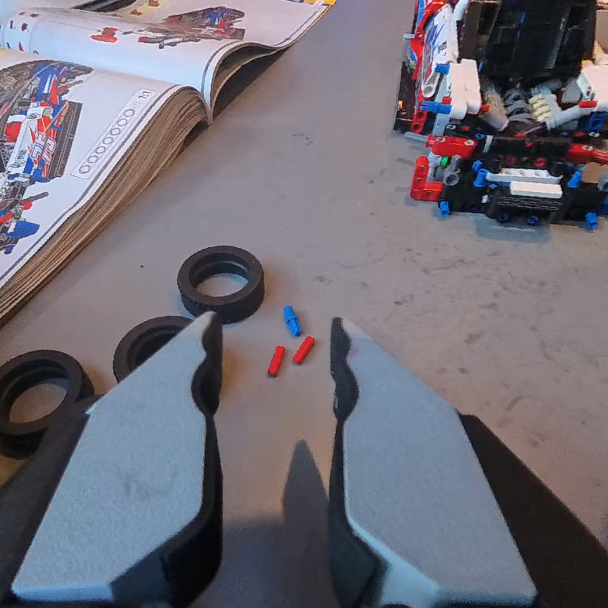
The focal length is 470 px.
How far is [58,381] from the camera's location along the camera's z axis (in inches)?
7.94

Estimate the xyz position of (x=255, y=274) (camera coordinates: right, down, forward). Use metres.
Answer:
(-0.025, -0.012, 0.232)

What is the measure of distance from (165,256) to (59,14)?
26.5cm

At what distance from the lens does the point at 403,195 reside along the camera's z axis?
11.83 inches

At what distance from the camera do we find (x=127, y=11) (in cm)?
50.1

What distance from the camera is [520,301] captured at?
24.2 cm

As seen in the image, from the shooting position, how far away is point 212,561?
7.2cm

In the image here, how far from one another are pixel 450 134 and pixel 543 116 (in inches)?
2.09

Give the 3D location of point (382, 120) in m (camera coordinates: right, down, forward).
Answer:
(0.055, -0.127, 0.362)

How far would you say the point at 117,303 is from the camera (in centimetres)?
23.6

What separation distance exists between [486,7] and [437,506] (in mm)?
338

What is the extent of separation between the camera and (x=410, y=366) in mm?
213

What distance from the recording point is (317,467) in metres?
0.178

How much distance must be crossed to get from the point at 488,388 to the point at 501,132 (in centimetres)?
16.7

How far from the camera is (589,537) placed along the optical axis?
6.8 cm

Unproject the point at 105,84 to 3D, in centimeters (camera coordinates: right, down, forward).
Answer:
(-12.9, -13.7, 31.5)

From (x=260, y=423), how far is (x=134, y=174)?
183 millimetres
